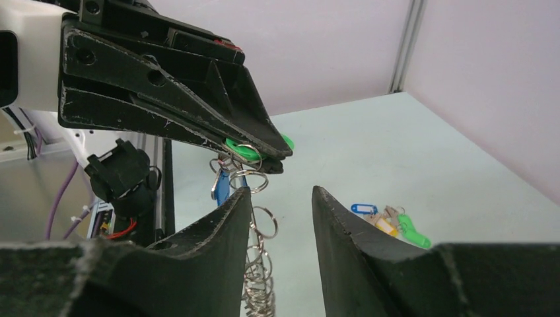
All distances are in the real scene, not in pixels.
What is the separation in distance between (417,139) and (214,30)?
561mm

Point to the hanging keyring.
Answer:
(261, 277)

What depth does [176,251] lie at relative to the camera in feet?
0.218

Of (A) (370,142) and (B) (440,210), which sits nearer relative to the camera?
(B) (440,210)

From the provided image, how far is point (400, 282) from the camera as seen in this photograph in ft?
0.152

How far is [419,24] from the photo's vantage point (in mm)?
787

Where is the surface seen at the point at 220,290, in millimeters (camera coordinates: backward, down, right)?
(-74, 34, -16)

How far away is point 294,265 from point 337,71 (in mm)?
599

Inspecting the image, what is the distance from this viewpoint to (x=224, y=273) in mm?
78

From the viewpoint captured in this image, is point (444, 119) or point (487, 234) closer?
point (487, 234)

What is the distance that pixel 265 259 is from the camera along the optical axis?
46.7 cm

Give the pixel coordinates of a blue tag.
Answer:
[224,185]

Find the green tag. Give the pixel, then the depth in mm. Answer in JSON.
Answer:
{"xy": [241, 148], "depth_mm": 158}

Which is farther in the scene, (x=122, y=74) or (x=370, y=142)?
(x=370, y=142)

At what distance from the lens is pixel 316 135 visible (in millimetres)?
722

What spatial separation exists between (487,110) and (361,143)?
291 mm

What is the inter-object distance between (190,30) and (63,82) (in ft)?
0.246

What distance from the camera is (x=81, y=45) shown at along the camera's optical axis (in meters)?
0.132

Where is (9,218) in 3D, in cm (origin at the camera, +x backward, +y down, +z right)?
(-53.9, 11.3, -52.3)

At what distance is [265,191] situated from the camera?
58.1cm
